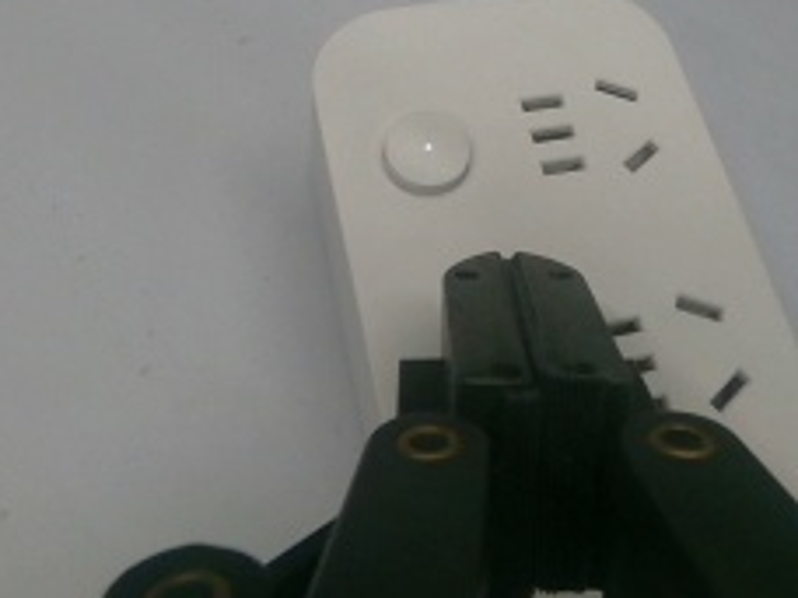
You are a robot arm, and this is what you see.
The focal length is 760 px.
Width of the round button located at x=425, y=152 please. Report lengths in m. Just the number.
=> 0.014
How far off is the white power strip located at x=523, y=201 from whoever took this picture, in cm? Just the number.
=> 12.4
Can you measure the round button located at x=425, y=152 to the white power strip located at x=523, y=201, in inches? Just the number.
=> 0.7
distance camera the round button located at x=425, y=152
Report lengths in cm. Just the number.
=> 12.3
